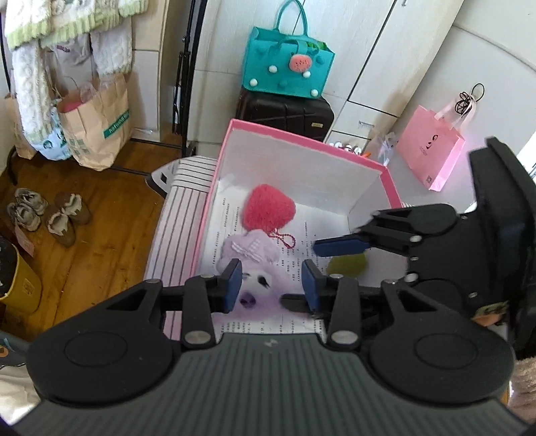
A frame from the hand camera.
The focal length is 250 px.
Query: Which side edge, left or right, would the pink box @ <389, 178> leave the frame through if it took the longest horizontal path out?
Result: left
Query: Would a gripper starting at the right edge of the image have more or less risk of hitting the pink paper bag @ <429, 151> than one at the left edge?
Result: more
